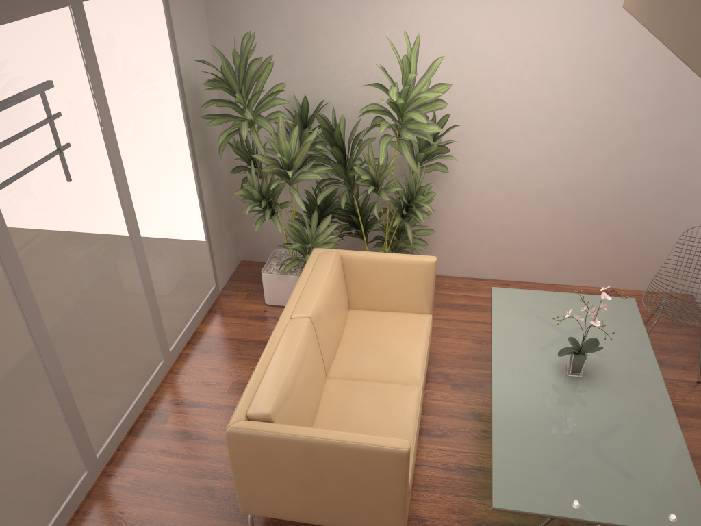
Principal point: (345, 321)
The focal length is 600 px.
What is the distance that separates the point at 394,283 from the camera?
415 centimetres

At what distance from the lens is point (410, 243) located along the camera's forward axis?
15.9 feet

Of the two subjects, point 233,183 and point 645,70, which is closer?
point 645,70

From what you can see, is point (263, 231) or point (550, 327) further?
point (263, 231)

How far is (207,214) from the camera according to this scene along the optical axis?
4.86m

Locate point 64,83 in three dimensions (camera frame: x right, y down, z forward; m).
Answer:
(-1.40, -1.18, 3.00)

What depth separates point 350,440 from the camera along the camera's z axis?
107 inches

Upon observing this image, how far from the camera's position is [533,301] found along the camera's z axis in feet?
13.2

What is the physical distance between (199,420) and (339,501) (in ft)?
4.62

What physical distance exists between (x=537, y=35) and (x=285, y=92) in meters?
1.88

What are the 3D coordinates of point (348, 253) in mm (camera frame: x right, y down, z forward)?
(19, -470, 4141)

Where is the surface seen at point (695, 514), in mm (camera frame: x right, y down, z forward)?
(1528, 840, 2640)

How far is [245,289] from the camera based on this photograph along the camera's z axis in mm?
5291

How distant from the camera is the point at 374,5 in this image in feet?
13.9

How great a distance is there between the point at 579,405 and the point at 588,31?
259 centimetres

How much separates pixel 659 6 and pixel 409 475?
2479mm

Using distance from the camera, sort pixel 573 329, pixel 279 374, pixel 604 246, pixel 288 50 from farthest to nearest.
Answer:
pixel 604 246
pixel 288 50
pixel 573 329
pixel 279 374

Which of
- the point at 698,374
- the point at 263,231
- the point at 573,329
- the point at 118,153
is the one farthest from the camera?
the point at 263,231

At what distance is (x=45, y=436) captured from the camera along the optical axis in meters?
3.10

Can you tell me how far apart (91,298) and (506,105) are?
125 inches

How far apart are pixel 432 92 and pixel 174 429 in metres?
2.70

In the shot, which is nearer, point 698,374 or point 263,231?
point 698,374

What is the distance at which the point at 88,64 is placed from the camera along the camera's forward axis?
3163 millimetres
